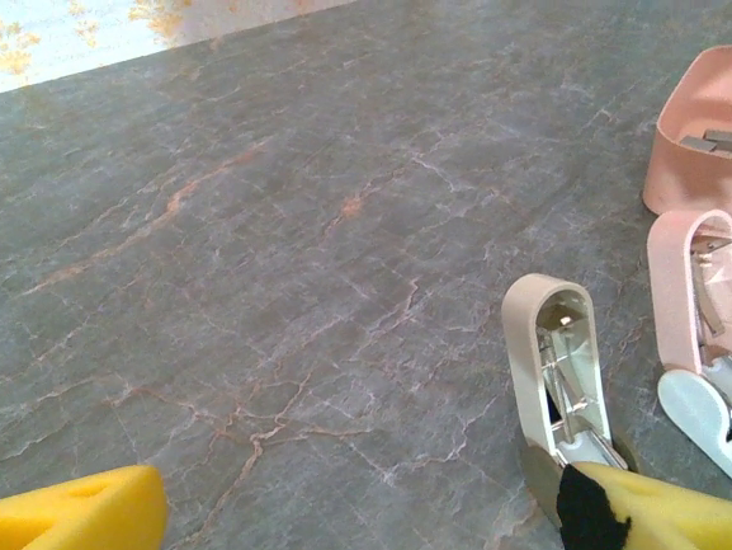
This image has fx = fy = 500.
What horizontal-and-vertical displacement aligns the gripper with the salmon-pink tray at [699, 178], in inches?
6.3 in to the right and 1.0 in up, then it's aligned.
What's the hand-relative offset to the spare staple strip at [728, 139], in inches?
Go 8.6 in to the right, 1.3 in up and 9.4 in forward.
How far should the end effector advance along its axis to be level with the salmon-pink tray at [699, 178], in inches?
That'd be 6.7 in.
